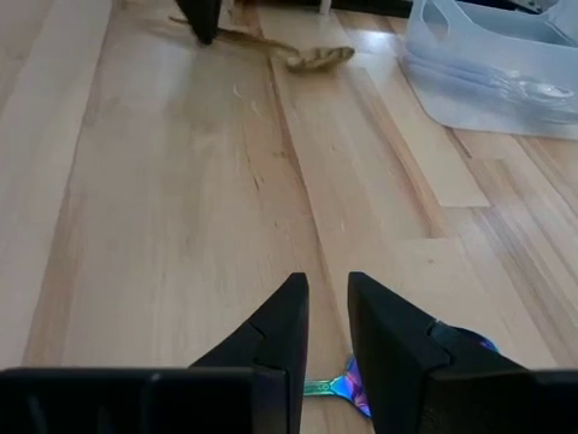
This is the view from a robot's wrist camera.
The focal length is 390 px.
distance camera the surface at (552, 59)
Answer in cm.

28.3

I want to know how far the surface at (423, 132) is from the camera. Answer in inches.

12.6

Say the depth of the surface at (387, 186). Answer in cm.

26.7

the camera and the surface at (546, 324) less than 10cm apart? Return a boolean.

false

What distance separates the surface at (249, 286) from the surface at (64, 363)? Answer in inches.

3.3

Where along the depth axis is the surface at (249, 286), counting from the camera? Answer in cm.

19.7

